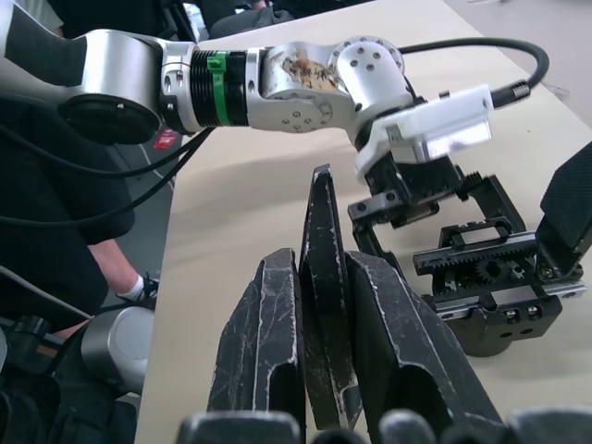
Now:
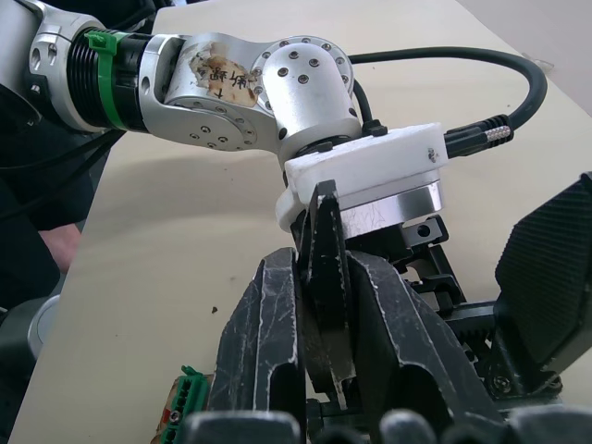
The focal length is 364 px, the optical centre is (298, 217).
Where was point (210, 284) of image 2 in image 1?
hidden
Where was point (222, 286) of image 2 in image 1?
hidden
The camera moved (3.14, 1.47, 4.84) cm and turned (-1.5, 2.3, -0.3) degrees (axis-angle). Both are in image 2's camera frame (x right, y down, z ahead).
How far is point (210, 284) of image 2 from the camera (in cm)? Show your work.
Match in image 1: hidden, so can't triangulate
Depth ~ 20.8 cm
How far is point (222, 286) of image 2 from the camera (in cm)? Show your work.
Match in image 1: hidden, so can't triangulate
Depth ~ 20.6 cm
